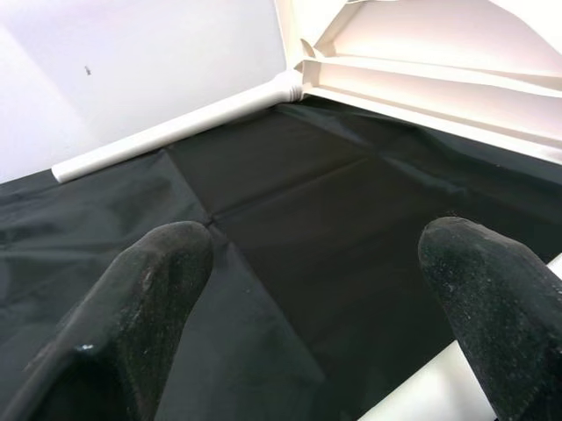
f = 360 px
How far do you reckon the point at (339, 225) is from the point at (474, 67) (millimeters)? about 205 millimeters
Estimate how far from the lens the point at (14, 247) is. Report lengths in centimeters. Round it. about 38 centimeters
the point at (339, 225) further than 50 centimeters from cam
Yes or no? no
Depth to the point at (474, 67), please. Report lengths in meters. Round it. about 0.34 meters
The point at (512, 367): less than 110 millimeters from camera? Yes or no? yes
